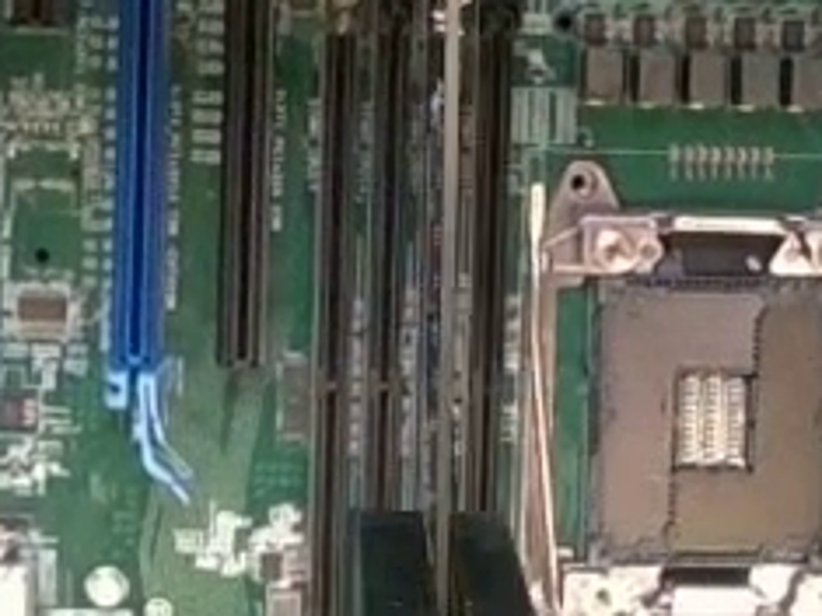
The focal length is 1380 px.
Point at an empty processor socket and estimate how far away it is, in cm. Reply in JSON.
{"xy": [708, 414], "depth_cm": 27.8}
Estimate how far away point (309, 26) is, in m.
0.274
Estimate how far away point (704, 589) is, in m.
0.277
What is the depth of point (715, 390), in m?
0.278
